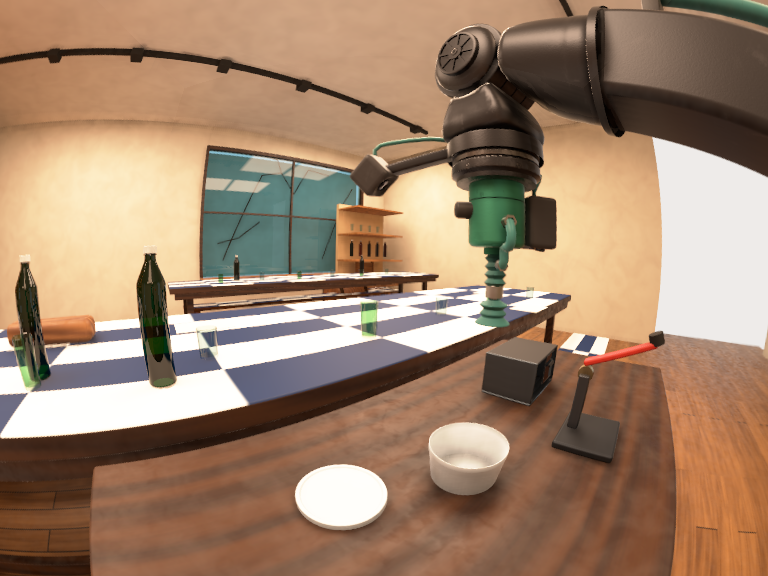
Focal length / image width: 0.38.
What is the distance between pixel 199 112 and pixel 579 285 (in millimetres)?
6534

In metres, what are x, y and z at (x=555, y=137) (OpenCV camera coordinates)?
(2.822, -2.476, 3.858)

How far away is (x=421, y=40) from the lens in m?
2.310

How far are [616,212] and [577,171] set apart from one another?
896 mm

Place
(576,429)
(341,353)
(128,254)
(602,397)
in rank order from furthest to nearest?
(128,254), (341,353), (602,397), (576,429)

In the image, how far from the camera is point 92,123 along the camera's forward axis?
2.511m

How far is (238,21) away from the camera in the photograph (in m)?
1.762

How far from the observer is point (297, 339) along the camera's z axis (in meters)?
0.996

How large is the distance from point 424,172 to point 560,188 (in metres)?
2.937

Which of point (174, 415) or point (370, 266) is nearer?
point (174, 415)

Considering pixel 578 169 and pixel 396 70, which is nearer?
pixel 396 70

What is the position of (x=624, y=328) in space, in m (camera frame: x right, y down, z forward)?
(3.558, 0.599, 3.333)

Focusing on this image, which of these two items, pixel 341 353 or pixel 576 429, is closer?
pixel 576 429

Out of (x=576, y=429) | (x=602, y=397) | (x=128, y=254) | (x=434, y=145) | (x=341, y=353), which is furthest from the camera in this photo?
(x=434, y=145)

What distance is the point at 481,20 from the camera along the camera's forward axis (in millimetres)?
1869

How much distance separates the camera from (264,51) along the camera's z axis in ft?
7.700

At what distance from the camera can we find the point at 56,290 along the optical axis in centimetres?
250.7

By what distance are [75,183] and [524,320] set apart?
591.1 centimetres

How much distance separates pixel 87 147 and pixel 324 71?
13.033ft

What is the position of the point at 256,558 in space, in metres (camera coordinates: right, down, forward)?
(-0.128, 0.271, 0.188)

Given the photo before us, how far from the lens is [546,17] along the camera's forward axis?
1.596 metres

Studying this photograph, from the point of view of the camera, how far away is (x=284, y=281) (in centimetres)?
321.1

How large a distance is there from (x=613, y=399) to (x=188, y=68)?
4445mm
